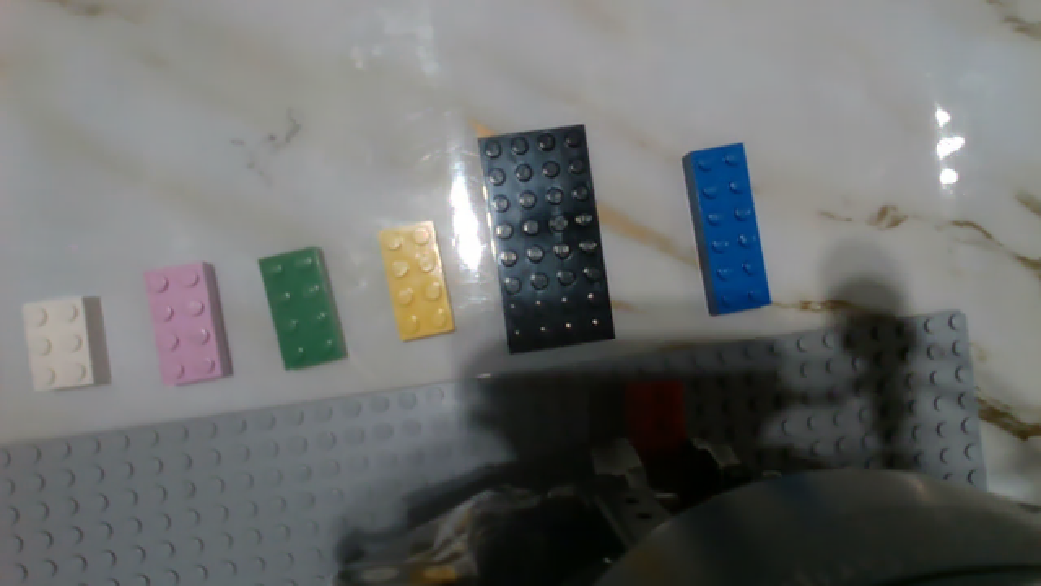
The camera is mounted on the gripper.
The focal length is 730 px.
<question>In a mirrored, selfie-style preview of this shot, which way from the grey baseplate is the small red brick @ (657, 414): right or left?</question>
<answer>left</answer>
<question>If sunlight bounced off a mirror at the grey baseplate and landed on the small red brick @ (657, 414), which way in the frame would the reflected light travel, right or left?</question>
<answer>right</answer>
